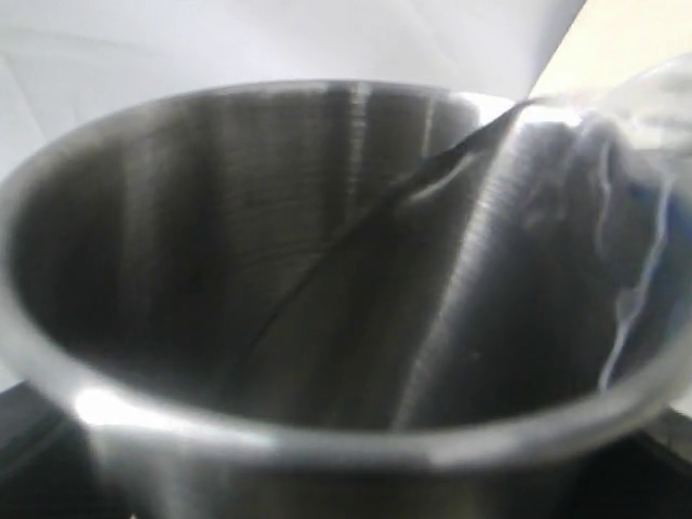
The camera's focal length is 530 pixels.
[request] what is distance of the spot at pixel (452, 70) to the camera
Reply in plain English.
[reply] It's roughly 0.401 metres from the lens.
[request] Checking: how far is the spot at pixel (382, 54) from my camera right now? Reply in plain English.
[reply] Around 0.370 metres.
[request] So how far away from us is the spot at pixel (612, 22) in this picture? Reply in plain English.
[reply] Maybe 0.406 metres.
[request] Which object, the spot at pixel (457, 34) or the spot at pixel (184, 30), has more distance to the camera? Reply in plain English.
[reply] My answer is the spot at pixel (457, 34).
[request] depth check: the spot at pixel (616, 40) beyond the spot at pixel (111, 31)?
[reply] Yes
[request] How far from the spot at pixel (111, 31) is the spot at pixel (612, 22)? Reply in plain English.
[reply] Around 0.351 metres, point to point.
